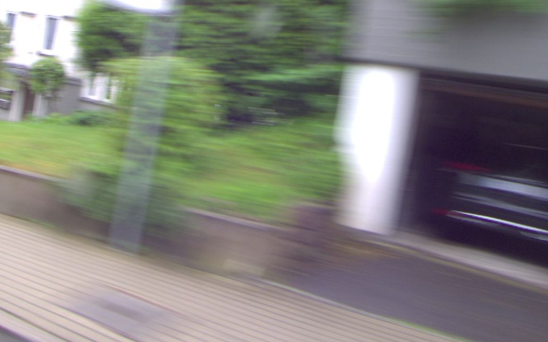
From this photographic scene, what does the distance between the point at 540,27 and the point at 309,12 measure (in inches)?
145

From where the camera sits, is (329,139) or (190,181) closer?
(190,181)

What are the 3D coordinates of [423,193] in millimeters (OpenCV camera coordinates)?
(2339, 326, 9349)

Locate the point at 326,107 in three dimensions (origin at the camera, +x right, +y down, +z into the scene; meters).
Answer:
(0.69, -0.83, 7.68)

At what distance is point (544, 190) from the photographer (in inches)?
272

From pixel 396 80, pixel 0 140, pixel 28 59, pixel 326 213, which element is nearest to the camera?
pixel 326 213

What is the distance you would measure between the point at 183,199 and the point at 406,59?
9.52 feet

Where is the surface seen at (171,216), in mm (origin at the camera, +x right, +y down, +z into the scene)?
(-972, 416, 5259)

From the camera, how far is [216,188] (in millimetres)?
5566

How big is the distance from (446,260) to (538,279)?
37.1 inches

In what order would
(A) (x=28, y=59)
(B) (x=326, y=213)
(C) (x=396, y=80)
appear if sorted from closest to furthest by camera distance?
(B) (x=326, y=213) < (C) (x=396, y=80) < (A) (x=28, y=59)

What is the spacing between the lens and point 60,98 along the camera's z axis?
1796cm

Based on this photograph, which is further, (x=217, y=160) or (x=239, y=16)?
(x=239, y=16)

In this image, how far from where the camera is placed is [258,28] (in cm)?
826

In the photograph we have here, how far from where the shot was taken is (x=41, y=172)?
6241mm

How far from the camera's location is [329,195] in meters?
6.28

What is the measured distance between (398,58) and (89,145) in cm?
433

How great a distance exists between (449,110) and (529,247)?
230cm

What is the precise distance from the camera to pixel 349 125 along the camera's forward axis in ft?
23.2

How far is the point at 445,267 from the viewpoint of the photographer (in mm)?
6216

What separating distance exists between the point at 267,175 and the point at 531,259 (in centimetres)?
366

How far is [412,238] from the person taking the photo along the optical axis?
729cm
